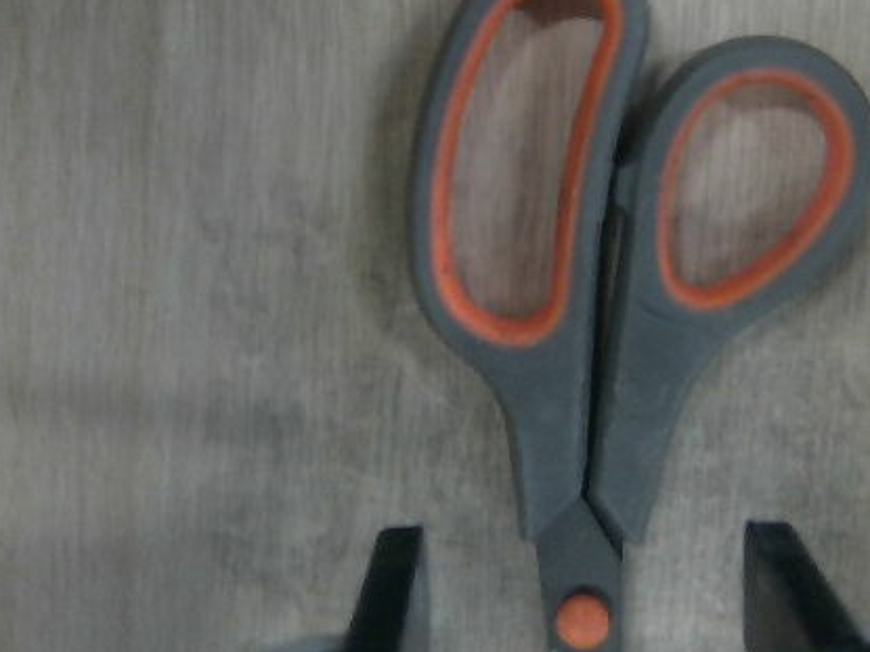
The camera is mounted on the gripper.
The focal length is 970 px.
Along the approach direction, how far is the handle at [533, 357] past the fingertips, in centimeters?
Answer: about 1.3 centimeters
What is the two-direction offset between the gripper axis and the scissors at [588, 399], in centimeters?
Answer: right: 0.1 centimeters; up: 2.6 centimeters
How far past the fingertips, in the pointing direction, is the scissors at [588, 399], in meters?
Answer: about 0.015 meters
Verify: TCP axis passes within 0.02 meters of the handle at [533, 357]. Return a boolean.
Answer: false
